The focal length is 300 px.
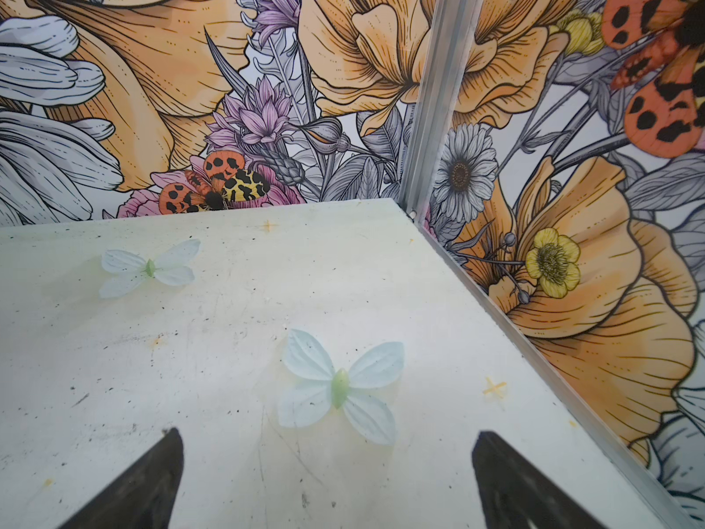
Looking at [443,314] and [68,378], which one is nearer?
[68,378]

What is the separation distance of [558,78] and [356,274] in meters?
0.253

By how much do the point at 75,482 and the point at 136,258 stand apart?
216 mm

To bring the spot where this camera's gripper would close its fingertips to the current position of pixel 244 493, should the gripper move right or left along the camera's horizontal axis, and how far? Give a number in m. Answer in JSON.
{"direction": "left", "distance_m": 0.057}

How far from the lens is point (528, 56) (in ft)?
1.050

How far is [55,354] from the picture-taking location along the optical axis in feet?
0.713

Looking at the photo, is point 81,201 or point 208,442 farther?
point 81,201

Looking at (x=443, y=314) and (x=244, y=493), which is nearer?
(x=244, y=493)

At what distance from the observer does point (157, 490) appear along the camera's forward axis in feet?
0.233

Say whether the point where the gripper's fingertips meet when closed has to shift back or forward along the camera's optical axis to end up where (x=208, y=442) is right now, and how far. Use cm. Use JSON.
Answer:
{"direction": "forward", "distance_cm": 9.3}

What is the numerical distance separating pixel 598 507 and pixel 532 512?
0.607ft

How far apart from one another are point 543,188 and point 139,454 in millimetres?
404

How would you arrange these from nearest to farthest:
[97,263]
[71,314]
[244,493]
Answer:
1. [244,493]
2. [71,314]
3. [97,263]

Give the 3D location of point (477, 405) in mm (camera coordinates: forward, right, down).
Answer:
(230, 94, 102)

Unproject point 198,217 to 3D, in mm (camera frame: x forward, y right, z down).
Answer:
(392, -213, -59)

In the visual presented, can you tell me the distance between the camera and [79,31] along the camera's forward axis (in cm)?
28.4

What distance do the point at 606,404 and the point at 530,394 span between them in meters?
0.098

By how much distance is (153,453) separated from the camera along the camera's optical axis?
74mm

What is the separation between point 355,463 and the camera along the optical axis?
0.188 m

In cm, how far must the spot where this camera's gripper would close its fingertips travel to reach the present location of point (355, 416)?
13.0

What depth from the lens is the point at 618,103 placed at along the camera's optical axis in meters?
0.255

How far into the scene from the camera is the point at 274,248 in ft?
1.167

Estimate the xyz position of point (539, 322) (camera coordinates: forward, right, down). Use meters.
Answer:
(0.337, 0.201, 0.060)

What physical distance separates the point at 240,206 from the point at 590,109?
0.409m

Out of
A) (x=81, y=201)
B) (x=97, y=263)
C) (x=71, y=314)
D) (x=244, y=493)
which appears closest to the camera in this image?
(x=244, y=493)

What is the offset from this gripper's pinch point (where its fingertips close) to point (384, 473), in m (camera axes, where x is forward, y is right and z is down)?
(0.095, 0.028, 0.070)

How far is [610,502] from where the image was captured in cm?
19.1
